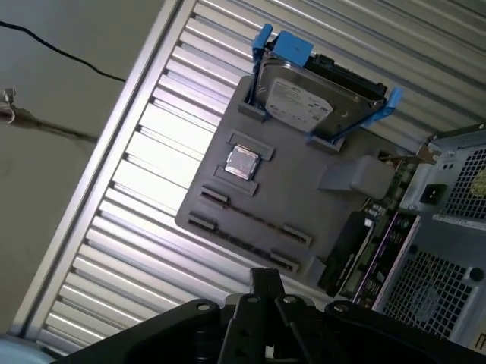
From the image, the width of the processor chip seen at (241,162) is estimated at 3.5 centimeters.
